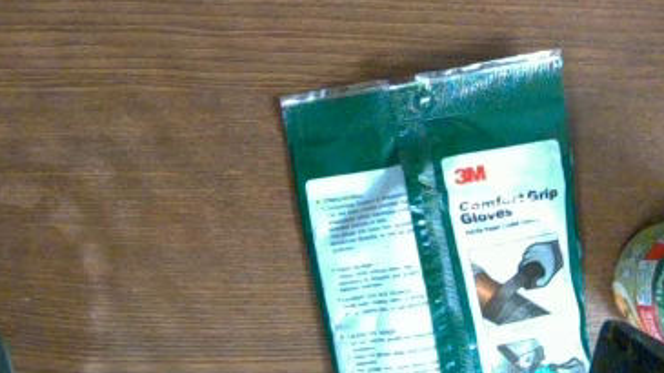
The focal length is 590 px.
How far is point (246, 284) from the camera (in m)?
0.31
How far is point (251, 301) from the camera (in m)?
0.31
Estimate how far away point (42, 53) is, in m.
0.32
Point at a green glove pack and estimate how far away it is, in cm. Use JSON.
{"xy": [430, 155], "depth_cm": 29.9}
